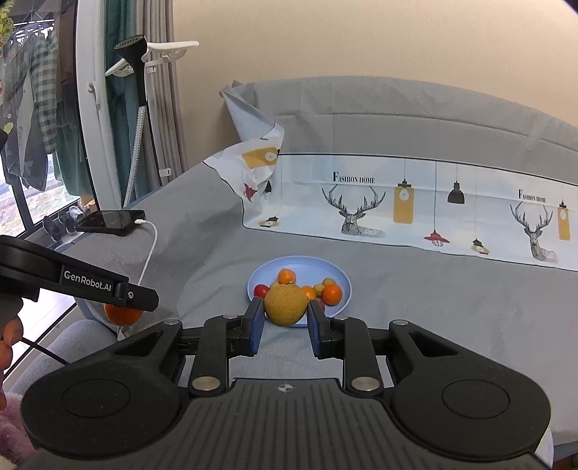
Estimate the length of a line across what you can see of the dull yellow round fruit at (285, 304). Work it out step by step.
Real size ~ 2.2 cm
Endpoints: (285, 327), (286, 284)
Apparent size = sqrt((286 - 285)**2 + (327 - 284)**2) = 43 px
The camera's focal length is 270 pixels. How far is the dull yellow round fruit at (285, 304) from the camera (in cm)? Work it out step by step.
Depth = focal length * real size / apparent size = 270 * 2.2 / 43 = 13.8 cm
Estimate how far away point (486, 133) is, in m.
0.598
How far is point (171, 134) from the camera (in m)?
1.047
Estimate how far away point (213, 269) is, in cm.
57.9
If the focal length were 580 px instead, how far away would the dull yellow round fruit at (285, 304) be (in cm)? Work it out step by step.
Depth = focal length * real size / apparent size = 580 * 2.2 / 43 = 29.7 cm
